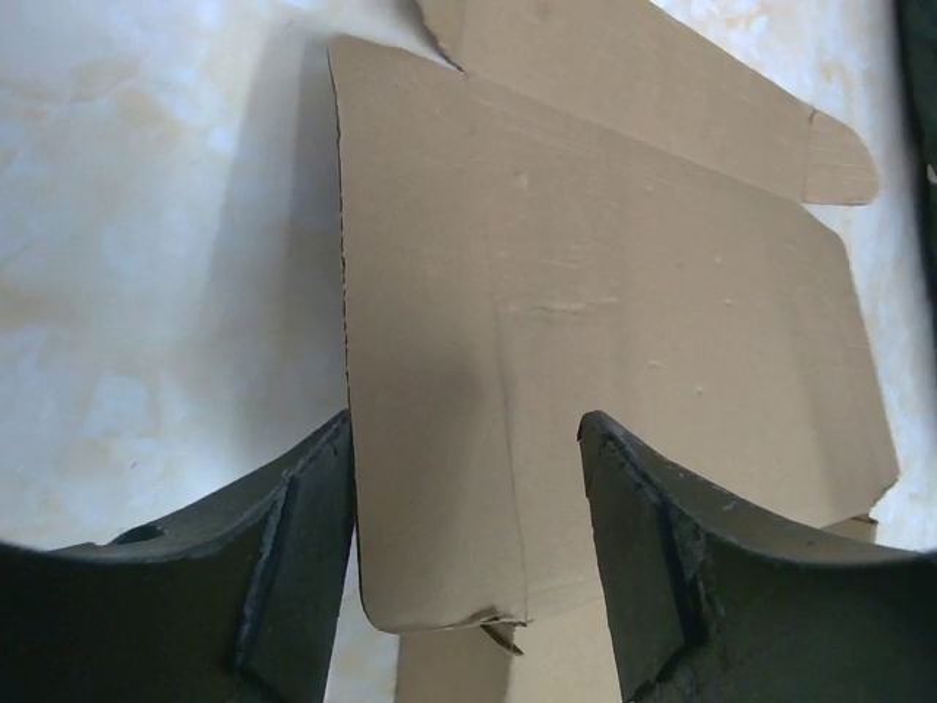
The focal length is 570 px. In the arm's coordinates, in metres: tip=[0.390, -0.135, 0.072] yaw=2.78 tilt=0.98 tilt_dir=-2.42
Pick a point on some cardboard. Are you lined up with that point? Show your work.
Cardboard: pixel (580, 235)
Going straight down, the gripper lands at: (436, 415)
Gap right in the image ≈ 0.073 m
Gap up in the image ≈ 0.061 m
Image right, in the arm's axes = (cos(yaw), sin(yaw)) = (cos(2.78), sin(2.78)) = (-0.935, 0.354)
Image up, in the arm's axes = (-sin(yaw), cos(yaw)) = (-0.354, -0.935)
Move = gap right * image right + gap up * image up = 0.073 * (-0.935, 0.354) + 0.061 * (-0.354, -0.935) = (-0.090, -0.031) m
Goal = tip + move = (0.390, -0.135) + (-0.090, -0.031) = (0.300, -0.166) m
Length of the move = sqrt((-0.090)^2 + (-0.031)^2) = 0.095 m
Lined up (within 0.02 m)? 0.095 >= 0.02, so no
